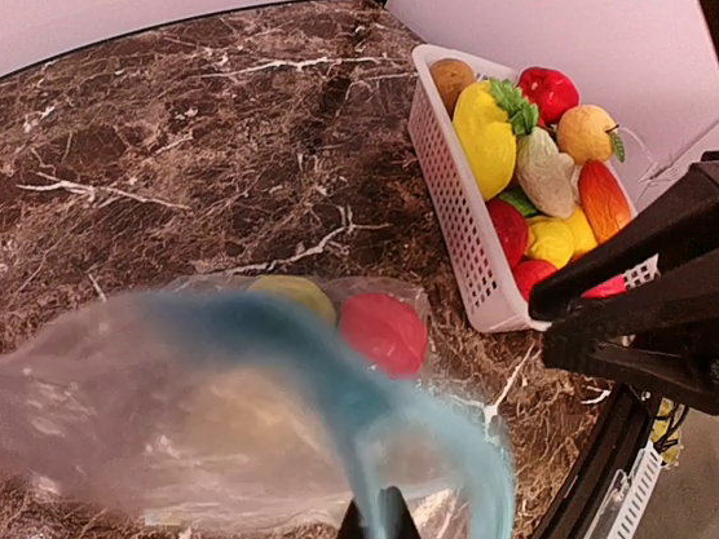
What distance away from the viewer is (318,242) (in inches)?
15.89

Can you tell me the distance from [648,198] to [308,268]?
58.0 centimetres

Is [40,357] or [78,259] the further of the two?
[78,259]

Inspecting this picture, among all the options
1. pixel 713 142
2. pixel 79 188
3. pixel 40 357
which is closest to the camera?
pixel 40 357

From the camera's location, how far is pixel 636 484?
39.4 cm

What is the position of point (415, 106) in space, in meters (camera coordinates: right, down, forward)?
(0.064, -0.188, 0.487)

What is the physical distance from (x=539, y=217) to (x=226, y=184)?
0.33 m

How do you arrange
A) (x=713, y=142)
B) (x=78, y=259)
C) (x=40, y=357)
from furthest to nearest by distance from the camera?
1. (x=713, y=142)
2. (x=78, y=259)
3. (x=40, y=357)

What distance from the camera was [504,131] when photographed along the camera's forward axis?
1.219 ft

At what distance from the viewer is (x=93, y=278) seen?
30.9 centimetres

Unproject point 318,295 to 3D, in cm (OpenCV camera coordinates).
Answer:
(-2.8, 1.8, 30.5)

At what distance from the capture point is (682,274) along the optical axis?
104 mm

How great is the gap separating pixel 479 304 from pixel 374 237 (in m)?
0.12

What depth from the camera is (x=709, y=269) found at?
3.89 inches

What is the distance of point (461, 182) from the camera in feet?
1.29

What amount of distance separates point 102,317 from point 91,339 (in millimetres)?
20

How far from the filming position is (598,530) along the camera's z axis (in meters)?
0.35

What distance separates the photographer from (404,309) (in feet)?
1.03

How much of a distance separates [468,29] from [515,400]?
2.089ft

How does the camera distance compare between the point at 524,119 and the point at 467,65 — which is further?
the point at 467,65

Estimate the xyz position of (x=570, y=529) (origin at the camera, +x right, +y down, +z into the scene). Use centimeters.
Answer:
(20.3, 25.1, 34.4)

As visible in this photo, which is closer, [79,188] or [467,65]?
[79,188]

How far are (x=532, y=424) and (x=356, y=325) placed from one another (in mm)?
222
